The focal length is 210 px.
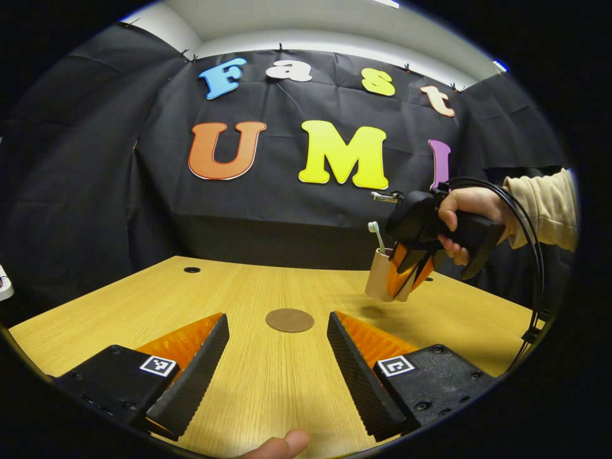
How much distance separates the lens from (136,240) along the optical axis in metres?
0.547

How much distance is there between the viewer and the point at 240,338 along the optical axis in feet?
0.823

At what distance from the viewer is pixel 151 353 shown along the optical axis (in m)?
0.065

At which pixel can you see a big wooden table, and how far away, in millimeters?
[259,376], 176 millimeters

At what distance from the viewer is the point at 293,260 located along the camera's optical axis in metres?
0.703

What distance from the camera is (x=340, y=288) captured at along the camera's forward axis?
0.533 metres

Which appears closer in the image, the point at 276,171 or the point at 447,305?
the point at 447,305

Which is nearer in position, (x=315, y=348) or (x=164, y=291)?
(x=315, y=348)

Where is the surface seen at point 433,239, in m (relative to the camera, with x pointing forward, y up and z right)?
(0.268, -0.015, 0.195)

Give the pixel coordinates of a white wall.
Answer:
(322, 38)

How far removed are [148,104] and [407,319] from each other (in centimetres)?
118.9

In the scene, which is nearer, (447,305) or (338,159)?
(447,305)

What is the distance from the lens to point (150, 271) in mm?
430

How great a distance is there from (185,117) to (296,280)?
80.6 cm

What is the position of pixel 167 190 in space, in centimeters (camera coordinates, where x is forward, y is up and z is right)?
(58.2, 16.2, -47.8)

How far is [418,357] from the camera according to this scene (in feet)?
0.232

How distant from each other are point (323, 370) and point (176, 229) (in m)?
0.666

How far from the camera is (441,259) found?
0.960 feet

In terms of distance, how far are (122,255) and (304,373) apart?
2.389 feet
